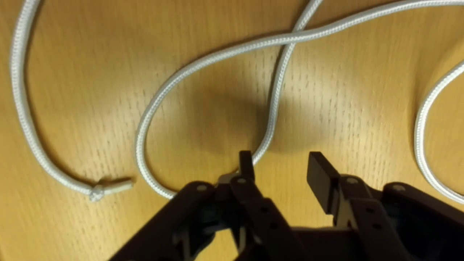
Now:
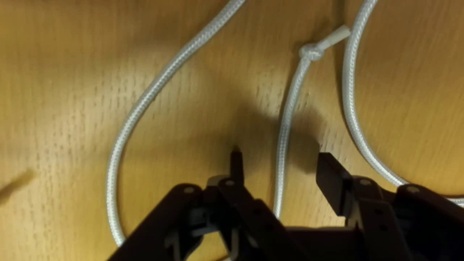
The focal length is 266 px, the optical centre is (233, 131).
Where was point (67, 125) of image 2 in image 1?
hidden
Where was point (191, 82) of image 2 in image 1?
[299, 173]
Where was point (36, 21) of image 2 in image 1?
[193, 160]
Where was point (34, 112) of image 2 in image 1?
hidden
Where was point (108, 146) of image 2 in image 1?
hidden
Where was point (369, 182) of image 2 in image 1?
on the gripper
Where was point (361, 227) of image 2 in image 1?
on the gripper
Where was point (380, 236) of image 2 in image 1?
on the gripper
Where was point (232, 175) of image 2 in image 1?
on the gripper
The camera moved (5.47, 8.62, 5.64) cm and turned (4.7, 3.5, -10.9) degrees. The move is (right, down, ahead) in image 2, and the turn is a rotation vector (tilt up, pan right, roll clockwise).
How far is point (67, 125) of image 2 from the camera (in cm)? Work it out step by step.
Match in image 1: hidden, so can't triangulate
Depth by eye: about 15.3 cm
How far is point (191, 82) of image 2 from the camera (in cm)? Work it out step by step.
Match in image 1: (299, 173)
Lens distortion: small
Without the rotation = (299, 173) rotated by (-4.7, -3.5, 10.9) degrees = (272, 205)
Shift in y = 205 - 82 = 123 px
Pixels from centre = 205 - 131 = 74 px
Depth = (focal length * move down - pixels from centre * move ahead) / shift = (266 * 8.62 - 74 * 5.64) / 123 = (2292.92 - 417.36) / 123 = 1875.56 / 123 = 15.2 cm
